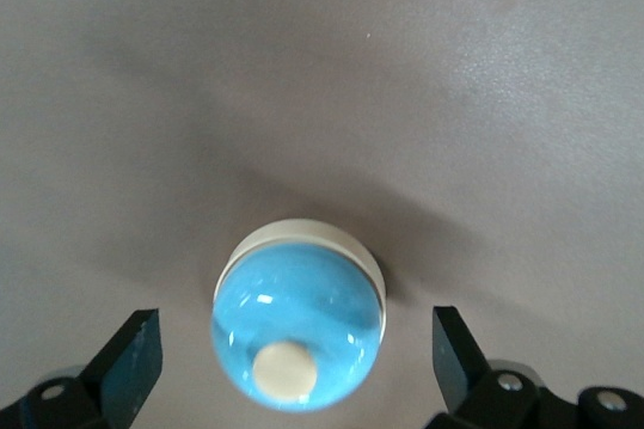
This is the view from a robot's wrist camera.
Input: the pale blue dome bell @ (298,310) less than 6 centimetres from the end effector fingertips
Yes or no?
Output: yes
